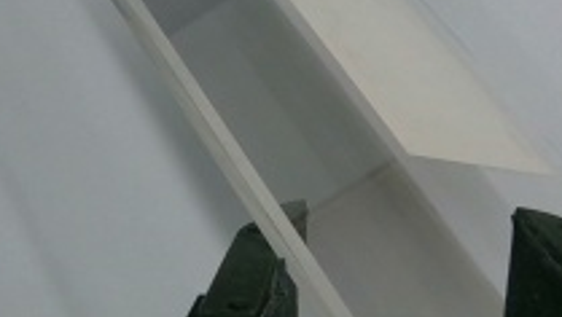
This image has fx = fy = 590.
### Quick one: the spot at pixel (92, 251) nearer the lens than the spot at pixel (479, 36)?
A: No
B: Yes
B: Yes

### Quick one: the spot at pixel (111, 272) nearer the lens than the spot at pixel (232, 92)?
A: No
B: Yes
B: Yes

### Looking at this photo, what's the depth of the spot at pixel (477, 205)?
A: 25.0 centimeters
B: 15.2 centimeters
A: 25.0 centimeters

### What is the depth value of the spot at pixel (493, 162)?
A: 4.7 centimeters
B: 26.5 centimeters
C: 8.3 centimeters
D: 14.9 centimeters
B: 26.5 centimeters

### the depth at the spot at pixel (496, 149)?
A: 56.9 centimeters
B: 27.2 centimeters
C: 6.2 centimeters
D: 13.0 centimeters
B: 27.2 centimeters

### Taking depth into account, what's the distance between the spot at pixel (92, 251) and the spot at pixel (479, 36)?
A: 15.5 centimeters
B: 23.2 centimeters
B: 23.2 centimeters

